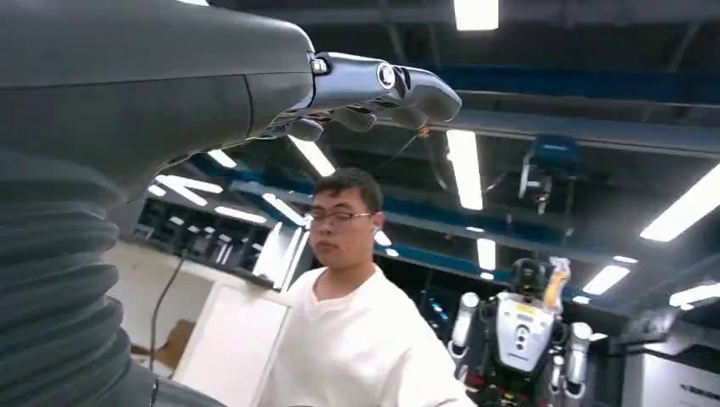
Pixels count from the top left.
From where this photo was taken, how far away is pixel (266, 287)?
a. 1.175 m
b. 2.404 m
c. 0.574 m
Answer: c. 0.574 m
